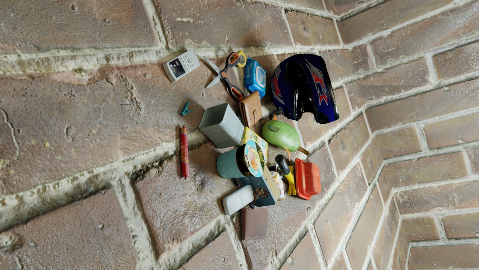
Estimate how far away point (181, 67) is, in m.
1.002
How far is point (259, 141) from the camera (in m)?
1.200
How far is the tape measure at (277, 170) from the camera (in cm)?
130.4
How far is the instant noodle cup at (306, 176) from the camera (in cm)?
144.4
